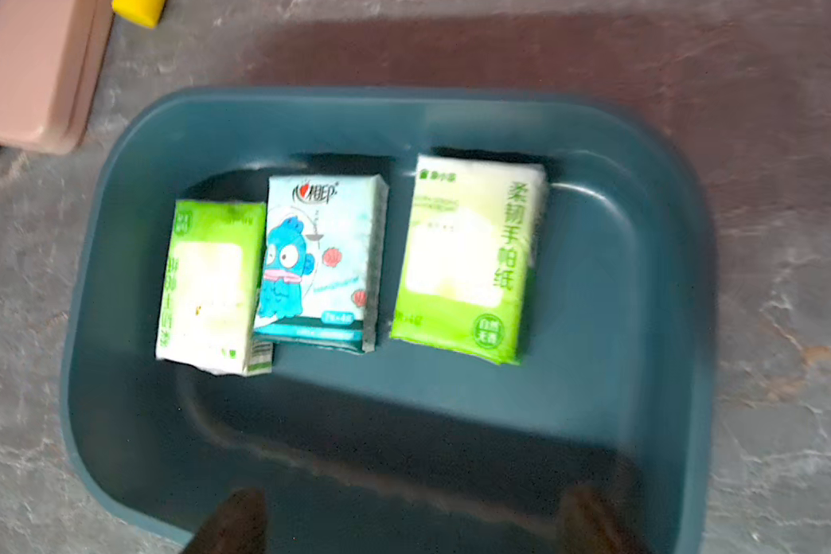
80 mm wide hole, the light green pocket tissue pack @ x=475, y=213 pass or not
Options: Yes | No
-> Yes
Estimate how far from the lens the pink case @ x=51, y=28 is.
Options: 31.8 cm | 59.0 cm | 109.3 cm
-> 31.8 cm
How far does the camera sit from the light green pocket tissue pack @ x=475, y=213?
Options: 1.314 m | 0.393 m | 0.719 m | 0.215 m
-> 0.215 m
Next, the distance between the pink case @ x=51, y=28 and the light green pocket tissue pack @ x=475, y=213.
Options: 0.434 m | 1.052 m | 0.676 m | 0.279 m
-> 0.279 m
